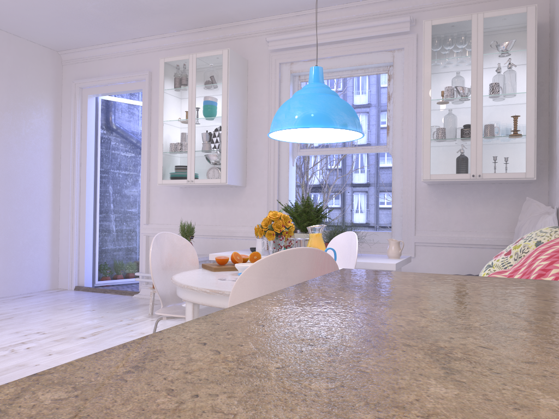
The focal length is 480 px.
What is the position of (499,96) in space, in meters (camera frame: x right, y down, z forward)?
(1.68, -0.86, 3.69)

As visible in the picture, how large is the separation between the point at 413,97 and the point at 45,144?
14.1 ft

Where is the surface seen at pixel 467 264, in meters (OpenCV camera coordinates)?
(1.60, 0.47, 4.13)

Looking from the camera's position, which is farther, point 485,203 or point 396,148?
point 396,148

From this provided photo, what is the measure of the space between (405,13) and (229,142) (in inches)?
78.8

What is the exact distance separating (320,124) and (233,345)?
7.52ft

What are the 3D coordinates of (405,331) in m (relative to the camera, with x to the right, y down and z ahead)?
(0.11, 0.11, 0.43)

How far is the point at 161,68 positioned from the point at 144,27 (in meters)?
0.59

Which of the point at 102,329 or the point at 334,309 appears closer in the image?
the point at 334,309

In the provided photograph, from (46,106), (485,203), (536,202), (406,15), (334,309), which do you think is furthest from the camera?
(46,106)

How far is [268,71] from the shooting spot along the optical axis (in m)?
4.91

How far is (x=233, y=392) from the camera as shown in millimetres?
273

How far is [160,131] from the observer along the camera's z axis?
4947mm

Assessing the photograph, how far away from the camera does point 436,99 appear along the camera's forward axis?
3878 mm

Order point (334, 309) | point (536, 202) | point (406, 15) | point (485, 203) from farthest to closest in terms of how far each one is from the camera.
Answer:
point (406, 15) → point (485, 203) → point (536, 202) → point (334, 309)

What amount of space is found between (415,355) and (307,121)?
231 cm

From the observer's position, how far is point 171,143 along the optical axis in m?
4.89

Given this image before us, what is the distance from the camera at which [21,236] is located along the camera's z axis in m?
5.53

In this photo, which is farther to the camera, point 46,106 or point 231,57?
point 46,106

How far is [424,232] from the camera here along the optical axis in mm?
4273

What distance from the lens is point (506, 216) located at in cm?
402

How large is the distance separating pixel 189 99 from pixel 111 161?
1.96 metres

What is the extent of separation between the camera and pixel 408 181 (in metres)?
4.33
